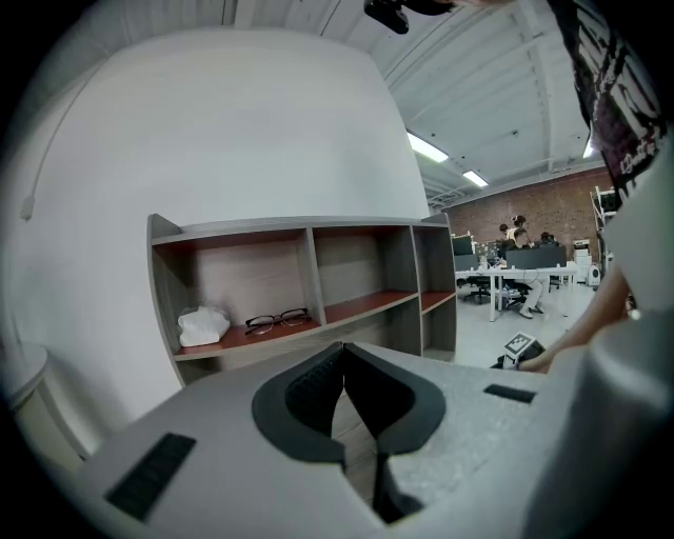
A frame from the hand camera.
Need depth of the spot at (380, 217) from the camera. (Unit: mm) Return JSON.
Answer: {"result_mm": 558}
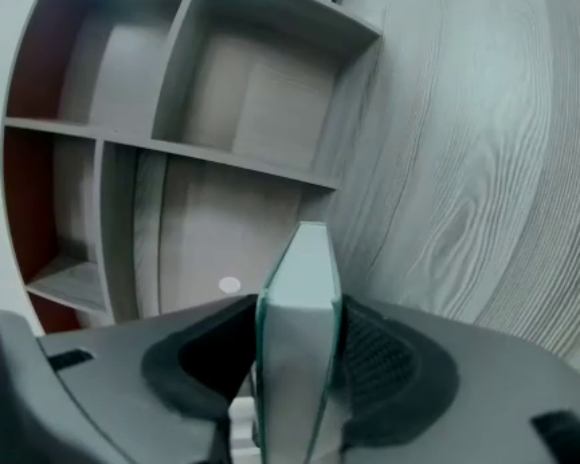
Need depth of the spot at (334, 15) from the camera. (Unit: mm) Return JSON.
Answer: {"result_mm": 191}
